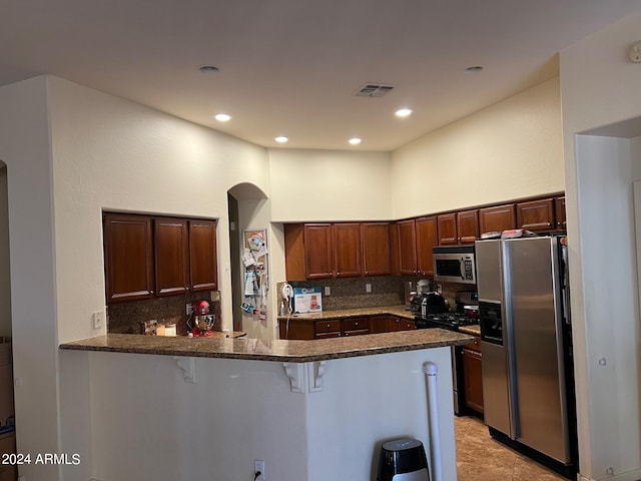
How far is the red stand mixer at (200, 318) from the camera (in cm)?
476.6
